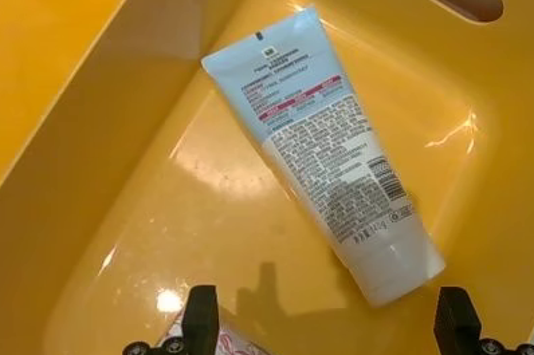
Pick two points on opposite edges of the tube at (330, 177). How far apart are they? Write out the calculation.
Real size ≈ 16.8 cm
Endpoints: (256, 32), (393, 299)
Apparent size = √((393 − 256)² + (299 − 32)²) = 300 px
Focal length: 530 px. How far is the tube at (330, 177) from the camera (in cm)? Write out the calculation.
Distance from the camera = focal length × real size / apparent size = 530 × 16.8 / 300 = 29.7 cm
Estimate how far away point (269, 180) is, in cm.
32.4
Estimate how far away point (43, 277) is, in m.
0.267
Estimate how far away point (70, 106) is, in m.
0.209
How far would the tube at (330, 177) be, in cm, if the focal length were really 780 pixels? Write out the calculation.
Distance from the camera = focal length × real size / apparent size = 780 × 16.8 / 300 = 43.7 cm
